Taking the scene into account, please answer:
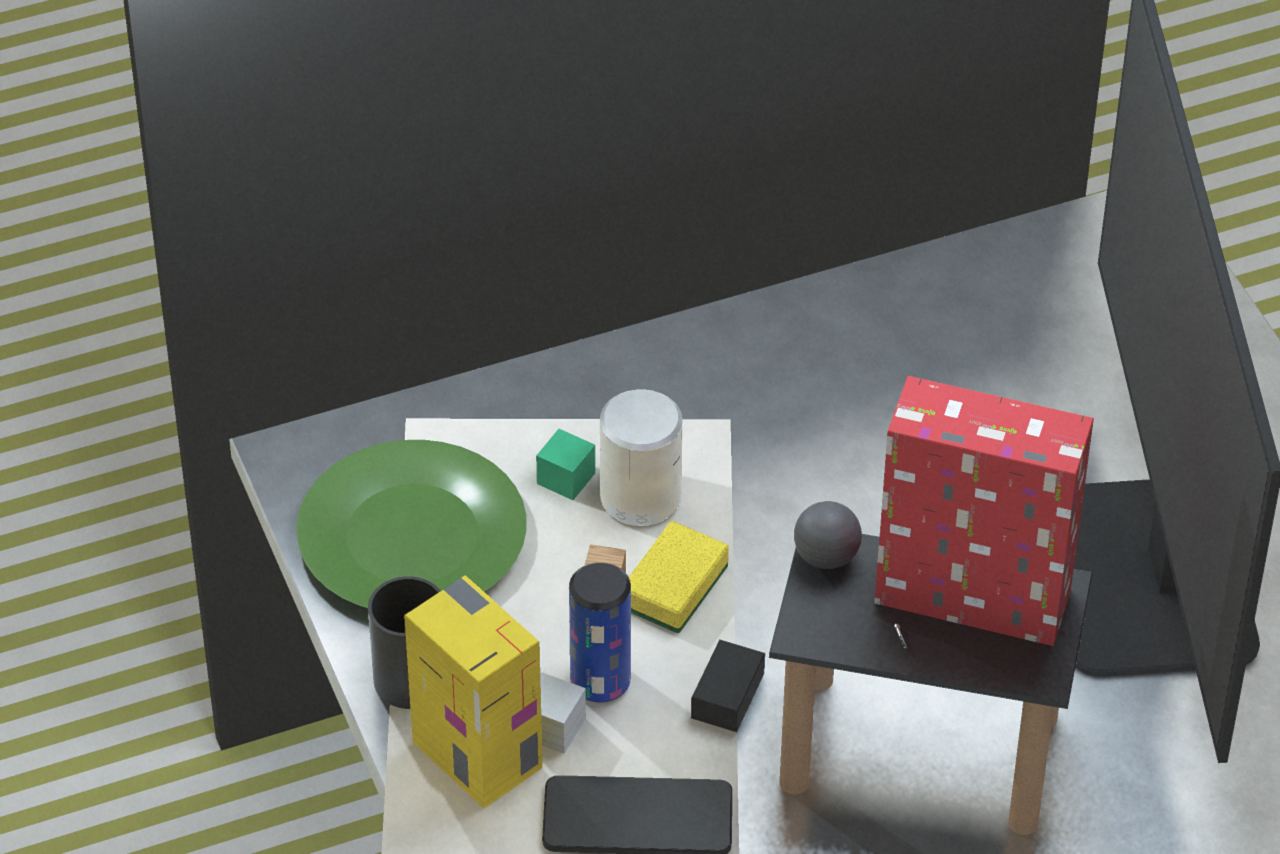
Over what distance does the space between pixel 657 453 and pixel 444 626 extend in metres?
0.324

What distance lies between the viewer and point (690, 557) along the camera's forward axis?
11.321 feet

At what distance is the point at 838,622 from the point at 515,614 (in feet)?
1.210

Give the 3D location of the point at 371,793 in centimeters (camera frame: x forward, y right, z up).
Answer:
(413.6, -28.7, -39.1)

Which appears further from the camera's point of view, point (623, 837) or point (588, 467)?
point (588, 467)

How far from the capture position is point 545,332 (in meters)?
3.896

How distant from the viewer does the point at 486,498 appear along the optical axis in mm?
3523

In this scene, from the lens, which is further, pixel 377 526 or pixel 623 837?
pixel 377 526

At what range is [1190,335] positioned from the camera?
319.7 centimetres

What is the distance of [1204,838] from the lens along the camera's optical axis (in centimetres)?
328.2

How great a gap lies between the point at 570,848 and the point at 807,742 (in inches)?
8.61

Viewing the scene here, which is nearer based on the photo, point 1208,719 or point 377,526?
point 1208,719

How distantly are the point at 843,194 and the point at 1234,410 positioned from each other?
93.6 centimetres

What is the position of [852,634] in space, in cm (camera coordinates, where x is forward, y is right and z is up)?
(318.9, 17.5, -17.1)

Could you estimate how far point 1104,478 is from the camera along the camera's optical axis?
355.7 cm

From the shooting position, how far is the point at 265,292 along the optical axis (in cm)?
370.4

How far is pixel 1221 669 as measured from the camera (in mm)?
3160
